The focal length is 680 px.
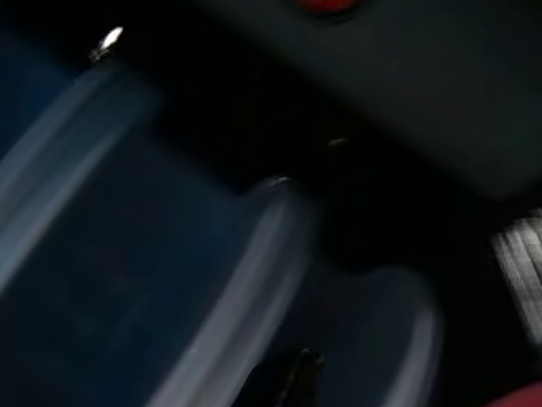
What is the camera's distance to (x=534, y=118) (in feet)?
1.109

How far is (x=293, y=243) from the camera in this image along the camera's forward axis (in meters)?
0.341

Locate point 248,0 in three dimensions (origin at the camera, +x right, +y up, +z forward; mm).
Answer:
(-9, 94, 330)

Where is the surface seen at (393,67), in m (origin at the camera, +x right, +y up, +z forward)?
(0.060, 0.066, 0.333)

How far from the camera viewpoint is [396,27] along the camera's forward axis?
0.324 meters

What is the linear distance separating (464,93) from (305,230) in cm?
10.6

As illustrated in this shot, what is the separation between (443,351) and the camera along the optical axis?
307 millimetres

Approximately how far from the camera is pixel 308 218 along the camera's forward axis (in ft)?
1.184

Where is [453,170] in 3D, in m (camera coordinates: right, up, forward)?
(0.103, 0.019, 0.380)

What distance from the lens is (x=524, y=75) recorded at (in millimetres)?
335

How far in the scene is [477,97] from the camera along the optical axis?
336 mm

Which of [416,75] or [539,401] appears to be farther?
[416,75]

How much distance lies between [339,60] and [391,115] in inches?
1.69

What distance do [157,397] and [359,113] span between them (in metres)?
0.182

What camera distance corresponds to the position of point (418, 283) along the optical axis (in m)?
0.357

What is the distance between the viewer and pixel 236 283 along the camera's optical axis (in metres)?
0.314

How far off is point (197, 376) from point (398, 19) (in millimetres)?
187

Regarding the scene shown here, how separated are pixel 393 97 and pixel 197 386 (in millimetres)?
171

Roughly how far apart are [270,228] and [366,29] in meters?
0.105
